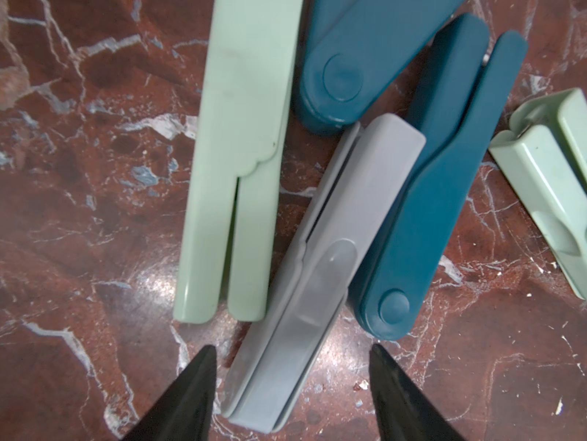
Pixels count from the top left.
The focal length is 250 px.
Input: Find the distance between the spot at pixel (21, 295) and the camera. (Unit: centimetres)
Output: about 10.9cm
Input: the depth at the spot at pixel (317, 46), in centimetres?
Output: about 9.4cm
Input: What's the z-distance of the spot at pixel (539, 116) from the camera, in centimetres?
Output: about 13.1cm
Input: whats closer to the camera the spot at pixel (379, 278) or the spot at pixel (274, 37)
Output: the spot at pixel (274, 37)
